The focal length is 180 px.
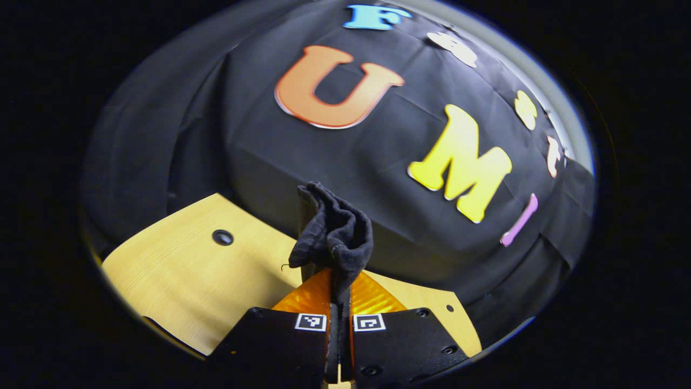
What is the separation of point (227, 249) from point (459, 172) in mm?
627

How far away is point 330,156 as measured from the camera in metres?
0.41

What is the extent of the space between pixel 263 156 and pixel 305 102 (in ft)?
0.62

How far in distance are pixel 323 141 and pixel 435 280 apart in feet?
2.30

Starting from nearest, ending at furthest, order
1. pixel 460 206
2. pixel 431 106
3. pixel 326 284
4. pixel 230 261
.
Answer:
pixel 326 284
pixel 230 261
pixel 431 106
pixel 460 206

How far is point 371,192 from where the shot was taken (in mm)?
435

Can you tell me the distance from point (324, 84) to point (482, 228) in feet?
2.34

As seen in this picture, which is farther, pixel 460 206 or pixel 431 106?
pixel 460 206

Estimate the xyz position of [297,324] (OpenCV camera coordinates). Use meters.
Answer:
(-0.020, 0.061, 0.054)

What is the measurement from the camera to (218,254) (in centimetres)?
26.7

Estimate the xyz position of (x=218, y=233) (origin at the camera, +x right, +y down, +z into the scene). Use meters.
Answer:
(-0.292, 0.089, 0.317)

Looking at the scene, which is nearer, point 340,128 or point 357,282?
point 357,282

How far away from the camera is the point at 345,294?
0.292 ft

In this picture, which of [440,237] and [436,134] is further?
[440,237]

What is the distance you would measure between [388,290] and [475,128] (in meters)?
0.62

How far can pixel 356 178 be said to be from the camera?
42.6cm

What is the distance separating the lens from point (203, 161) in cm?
40.7

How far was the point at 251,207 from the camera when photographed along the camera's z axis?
46.0cm

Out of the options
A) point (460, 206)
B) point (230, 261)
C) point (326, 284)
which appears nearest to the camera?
point (326, 284)

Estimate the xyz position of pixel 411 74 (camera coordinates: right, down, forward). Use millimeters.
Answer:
(193, -404, 341)

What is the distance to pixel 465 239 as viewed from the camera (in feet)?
1.56

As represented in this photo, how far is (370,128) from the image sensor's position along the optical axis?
0.39 meters

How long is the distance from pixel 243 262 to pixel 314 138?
36.2cm
